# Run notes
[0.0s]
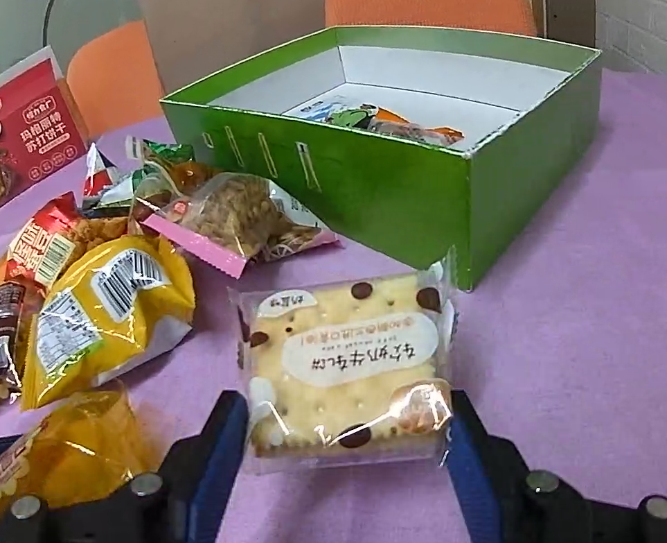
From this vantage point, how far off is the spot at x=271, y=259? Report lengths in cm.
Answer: 22.2 centimetres
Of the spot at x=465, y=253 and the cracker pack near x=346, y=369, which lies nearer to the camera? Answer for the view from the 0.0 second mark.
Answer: The cracker pack near x=346, y=369
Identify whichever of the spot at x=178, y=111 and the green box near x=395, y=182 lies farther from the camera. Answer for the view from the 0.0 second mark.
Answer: The spot at x=178, y=111
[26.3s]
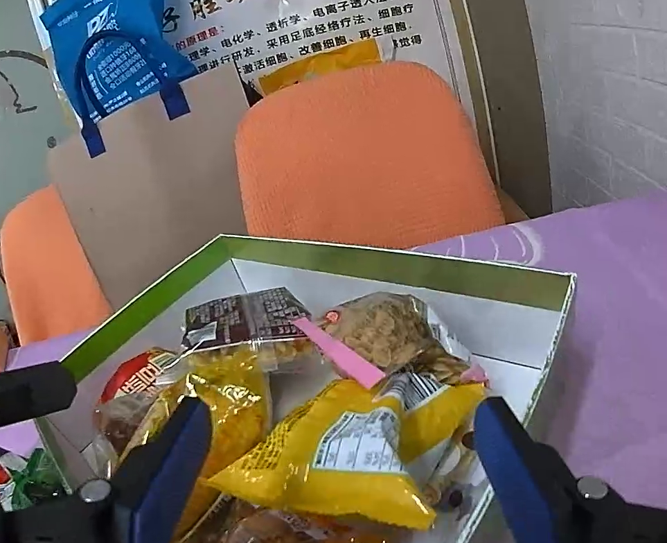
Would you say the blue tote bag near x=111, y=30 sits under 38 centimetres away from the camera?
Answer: No
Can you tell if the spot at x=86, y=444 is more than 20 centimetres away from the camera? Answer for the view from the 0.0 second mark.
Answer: No
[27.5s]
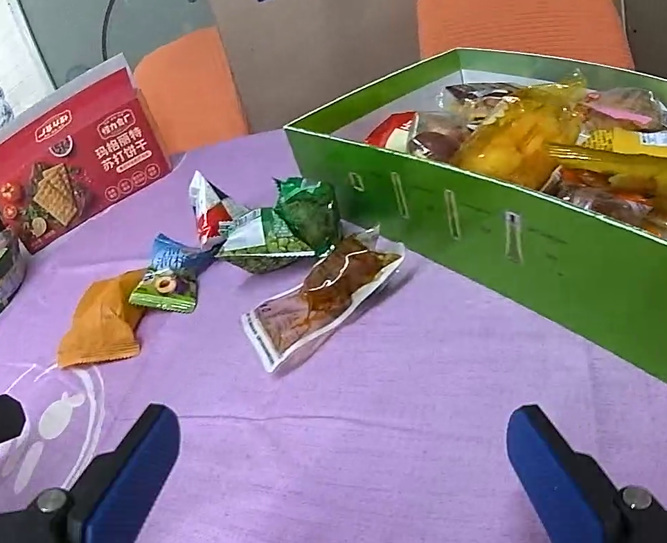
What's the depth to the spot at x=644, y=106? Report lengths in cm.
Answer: 20.3 centimetres
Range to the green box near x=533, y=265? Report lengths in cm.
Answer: 17.6 centimetres
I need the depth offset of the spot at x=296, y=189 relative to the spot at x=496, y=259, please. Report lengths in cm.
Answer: 5.9 centimetres
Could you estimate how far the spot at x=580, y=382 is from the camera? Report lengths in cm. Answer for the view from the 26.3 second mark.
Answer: 19.9 centimetres
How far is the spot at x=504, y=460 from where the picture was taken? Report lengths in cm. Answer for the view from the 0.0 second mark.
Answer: 8.2 centimetres
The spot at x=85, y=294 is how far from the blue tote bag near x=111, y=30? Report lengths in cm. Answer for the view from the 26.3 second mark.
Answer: 54.8 centimetres
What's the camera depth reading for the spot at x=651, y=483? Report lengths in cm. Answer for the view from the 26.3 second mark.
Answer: 13.5 centimetres
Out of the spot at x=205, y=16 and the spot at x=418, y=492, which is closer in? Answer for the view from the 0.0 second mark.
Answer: The spot at x=418, y=492
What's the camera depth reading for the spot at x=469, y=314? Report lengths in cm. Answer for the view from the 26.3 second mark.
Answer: 22.7 centimetres
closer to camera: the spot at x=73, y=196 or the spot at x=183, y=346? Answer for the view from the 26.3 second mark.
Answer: The spot at x=183, y=346
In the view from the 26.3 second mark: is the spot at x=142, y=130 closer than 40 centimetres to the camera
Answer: No
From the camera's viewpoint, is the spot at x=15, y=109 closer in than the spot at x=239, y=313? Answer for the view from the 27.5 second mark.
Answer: No
